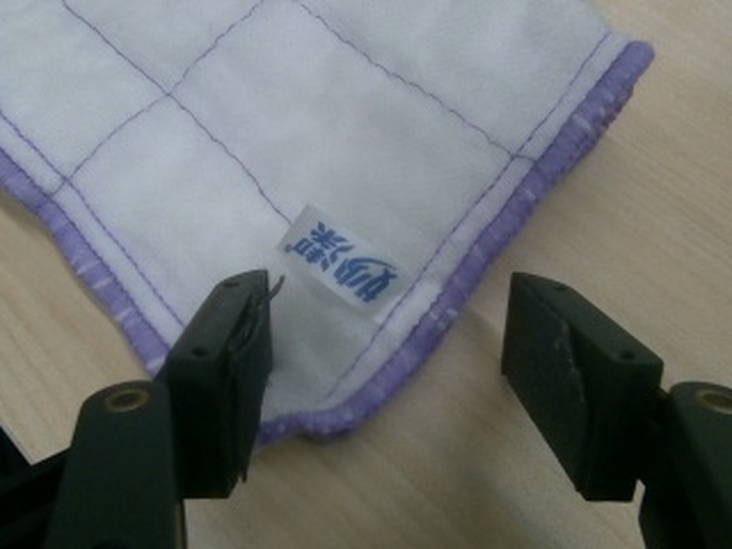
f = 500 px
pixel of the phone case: Can't see any phone case.
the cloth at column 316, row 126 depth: 12 cm.
